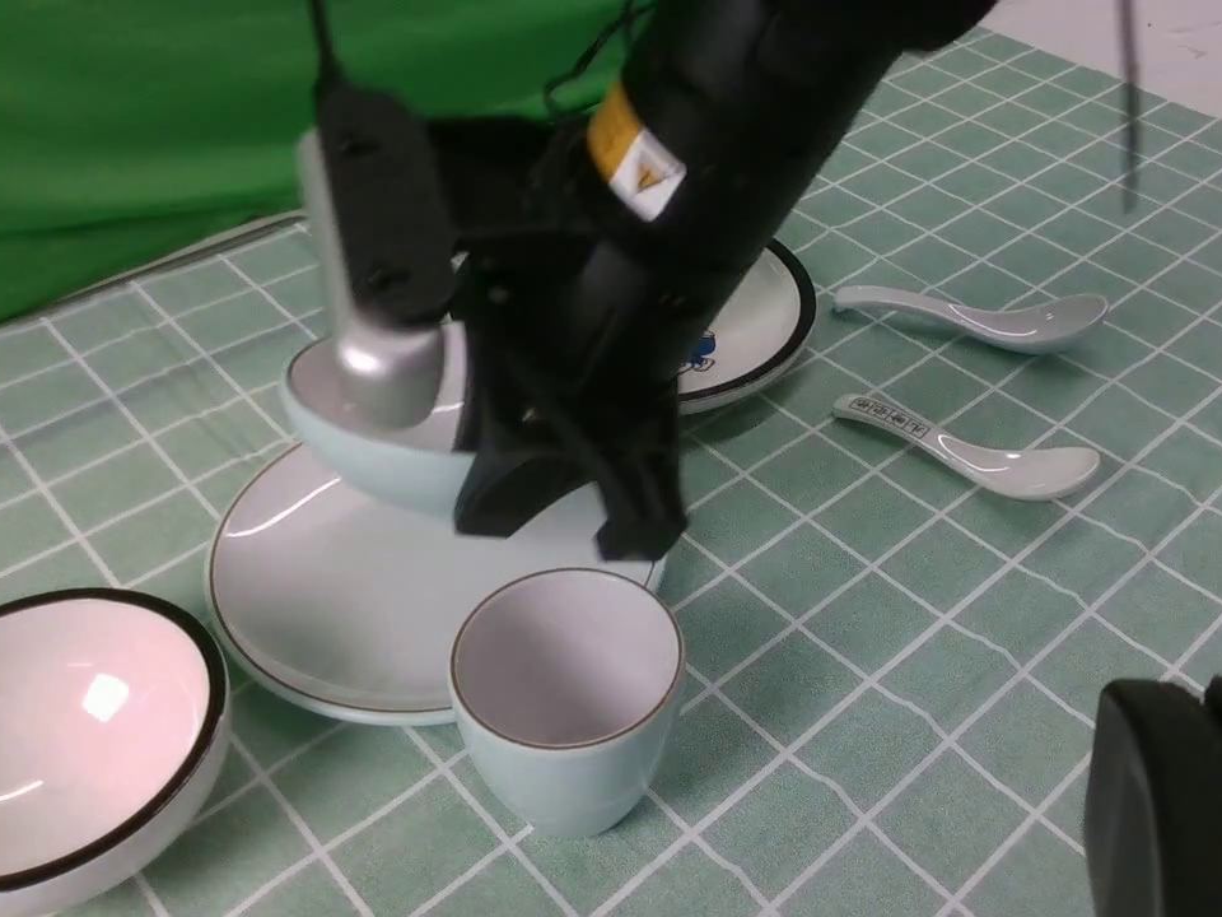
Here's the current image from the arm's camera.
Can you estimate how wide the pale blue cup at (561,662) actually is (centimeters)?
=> 6.9
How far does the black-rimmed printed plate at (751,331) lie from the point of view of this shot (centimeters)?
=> 60.2
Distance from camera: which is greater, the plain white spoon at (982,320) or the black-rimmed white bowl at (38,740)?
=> plain white spoon
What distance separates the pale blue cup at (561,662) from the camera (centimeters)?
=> 40.2
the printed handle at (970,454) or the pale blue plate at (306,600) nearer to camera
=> pale blue plate
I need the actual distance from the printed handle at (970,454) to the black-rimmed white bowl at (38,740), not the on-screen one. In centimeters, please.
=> 38.8
